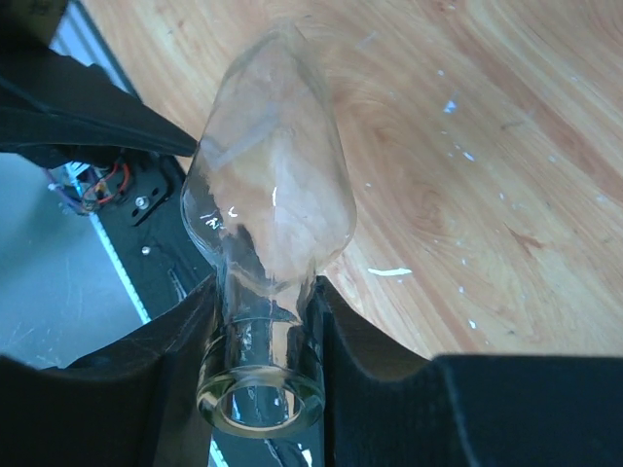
farther item, the surface at <335, 365> vs the surface at <614, 290> ... The surface at <614, 290>.
farther item, the surface at <603, 251> vs the surface at <347, 437> ... The surface at <603, 251>.
farther item, the surface at <562, 308> vs the surface at <155, 243> ... The surface at <155, 243>.
estimated depth of the surface at <126, 74> ... 0.464 metres.
